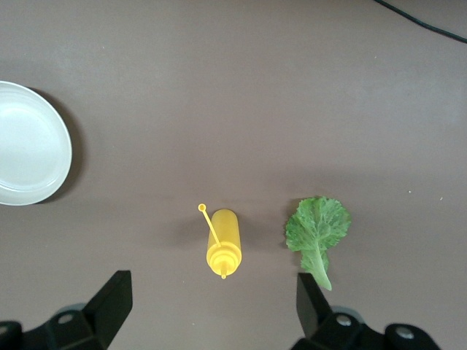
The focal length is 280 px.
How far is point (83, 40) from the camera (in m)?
0.437
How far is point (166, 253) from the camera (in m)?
0.524
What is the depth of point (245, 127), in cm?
47.8
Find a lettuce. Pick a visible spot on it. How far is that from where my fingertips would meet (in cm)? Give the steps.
Where the fingertips would meet: at (216, 279), depth ≈ 16.4 cm
Lettuce: at (317, 230), depth ≈ 50.3 cm
Ahead = object depth - fingertip depth = 50.3 - 16.4 = 33.9 cm
Right of the fingertips ≈ 15.8 cm
Down from the fingertips ≈ 3.6 cm
Total distance = sqrt(ahead^2 + right^2 + down^2) = sqrt(33.9^2 + 15.8^2 + 3.6^2) = 37.6 cm
